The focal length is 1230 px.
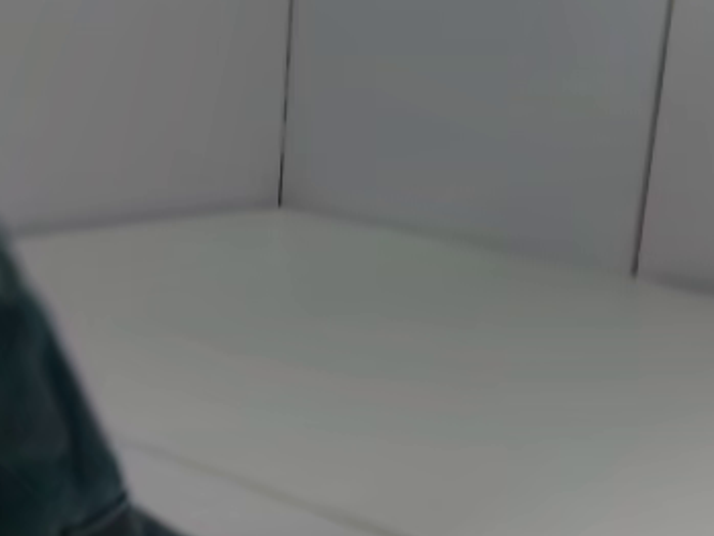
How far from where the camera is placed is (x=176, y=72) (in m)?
1.070

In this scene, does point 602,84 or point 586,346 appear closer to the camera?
point 586,346

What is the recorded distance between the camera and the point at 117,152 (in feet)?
3.399

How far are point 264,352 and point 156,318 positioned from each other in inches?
3.82

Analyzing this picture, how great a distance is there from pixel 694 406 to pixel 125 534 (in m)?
0.400

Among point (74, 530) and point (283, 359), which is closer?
point (74, 530)

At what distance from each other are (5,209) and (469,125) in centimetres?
39.6

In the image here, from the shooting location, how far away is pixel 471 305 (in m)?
0.887

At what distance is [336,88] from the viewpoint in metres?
1.162

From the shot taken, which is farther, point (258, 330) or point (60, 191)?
point (60, 191)

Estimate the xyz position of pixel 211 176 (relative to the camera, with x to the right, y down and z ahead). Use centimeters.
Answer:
(-13.2, -8.3, 112.8)

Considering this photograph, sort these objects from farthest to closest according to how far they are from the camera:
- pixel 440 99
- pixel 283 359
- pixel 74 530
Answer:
pixel 440 99, pixel 283 359, pixel 74 530

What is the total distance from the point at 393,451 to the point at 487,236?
541 millimetres

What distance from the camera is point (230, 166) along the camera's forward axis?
114.5cm

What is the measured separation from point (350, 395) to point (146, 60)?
48.9 centimetres

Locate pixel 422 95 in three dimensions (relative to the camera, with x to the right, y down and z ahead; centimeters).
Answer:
(5.9, -15.5, 110.9)

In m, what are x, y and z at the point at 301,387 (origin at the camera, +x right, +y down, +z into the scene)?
(-0.029, 0.064, 0.656)

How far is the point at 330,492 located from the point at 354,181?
67.5 centimetres

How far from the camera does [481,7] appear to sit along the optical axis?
106.5 cm

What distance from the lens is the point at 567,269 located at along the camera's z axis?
1.050 m

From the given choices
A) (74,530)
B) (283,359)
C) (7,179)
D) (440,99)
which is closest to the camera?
(74,530)

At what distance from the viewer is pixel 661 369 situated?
2.479ft

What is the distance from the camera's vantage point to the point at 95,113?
1.008 meters
